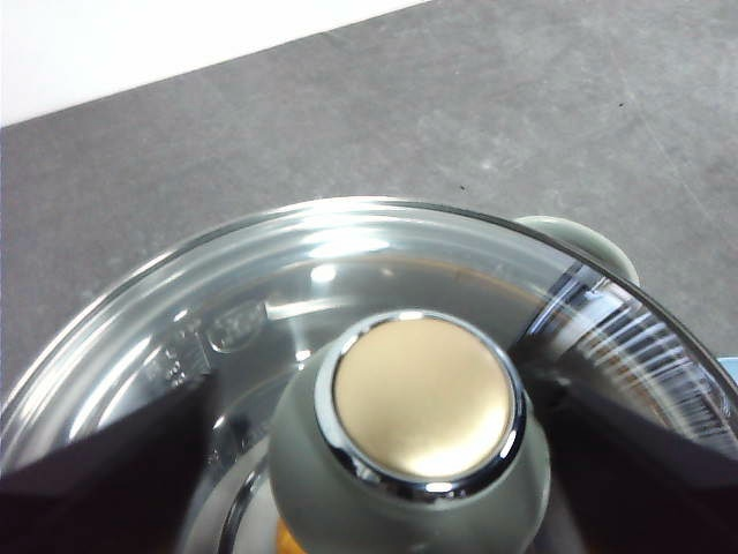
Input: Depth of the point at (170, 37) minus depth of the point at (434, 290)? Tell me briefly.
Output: 28.8 centimetres, approximately.
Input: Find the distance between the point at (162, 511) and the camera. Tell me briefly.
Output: Depth: 10.2 centimetres.
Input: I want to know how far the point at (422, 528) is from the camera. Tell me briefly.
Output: Depth: 11.2 centimetres.
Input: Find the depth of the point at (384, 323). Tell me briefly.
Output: Around 13.4 centimetres.
